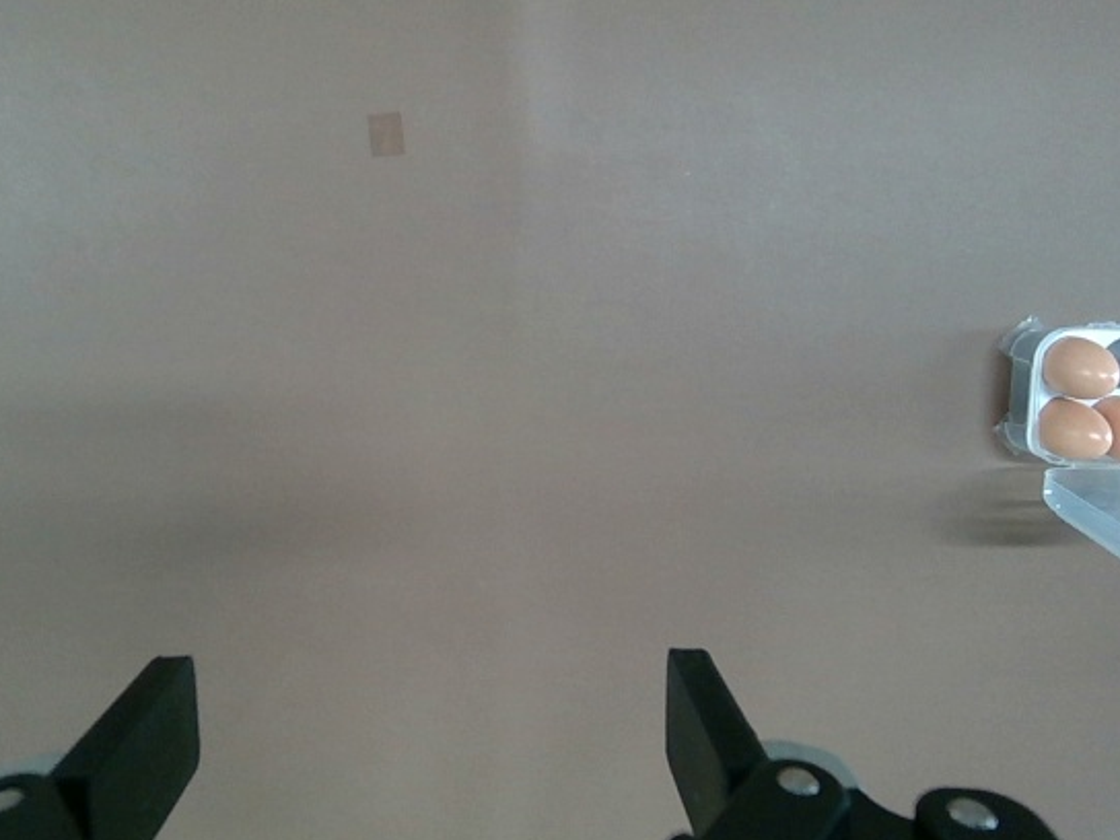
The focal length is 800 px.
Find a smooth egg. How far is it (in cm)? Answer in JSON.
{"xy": [1071, 429], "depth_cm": 57.0}
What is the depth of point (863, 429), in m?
0.609
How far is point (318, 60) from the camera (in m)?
0.557
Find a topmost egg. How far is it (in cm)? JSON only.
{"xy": [1081, 369], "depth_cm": 56.0}
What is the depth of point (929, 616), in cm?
63.2
